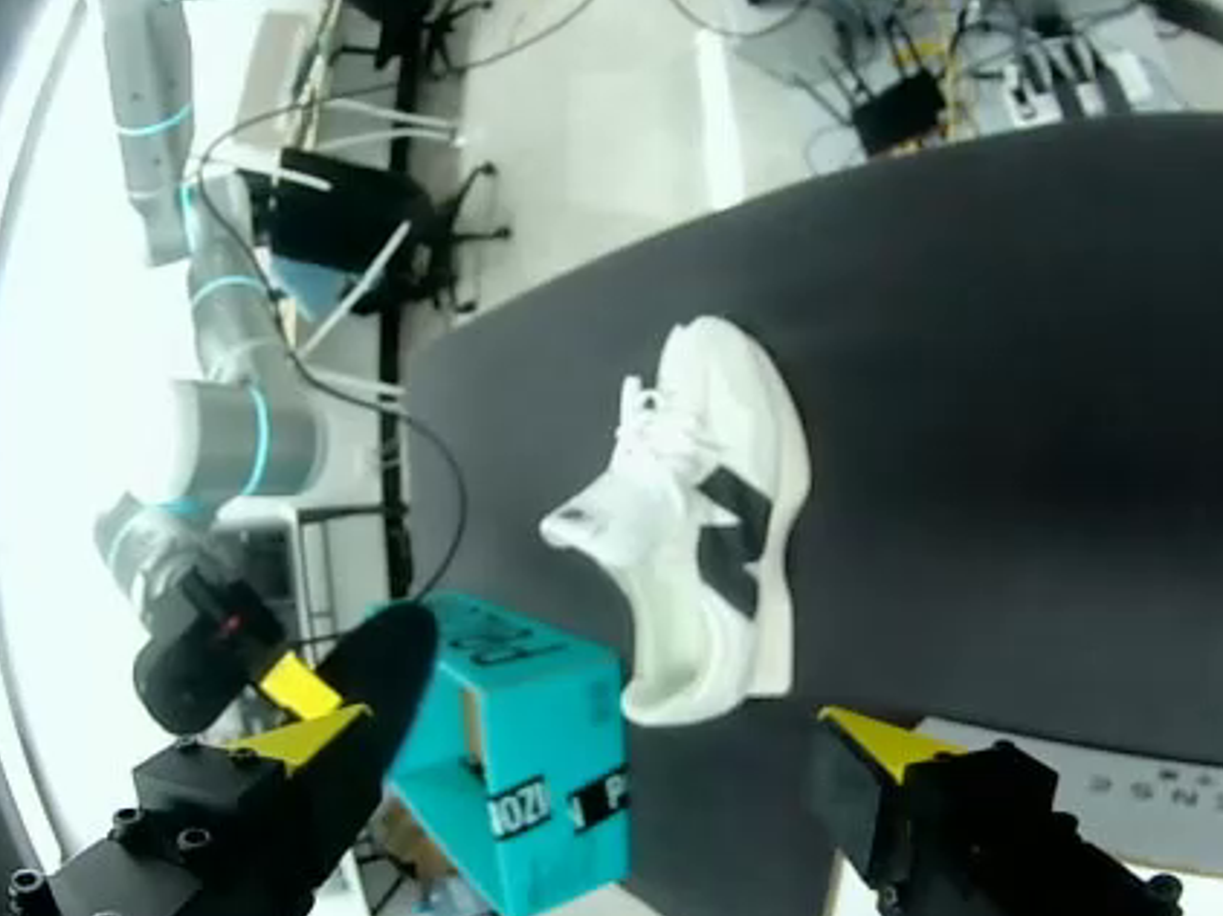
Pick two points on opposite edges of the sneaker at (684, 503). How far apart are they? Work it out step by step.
Actual span ≈ 25.6 cm
Edge pixels: (626, 381), (776, 696)
Span in the image = √((776 - 626)² + (696 - 381)²) = 349 px
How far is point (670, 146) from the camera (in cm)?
153.0
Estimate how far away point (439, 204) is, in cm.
281.2
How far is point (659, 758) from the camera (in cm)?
55.9
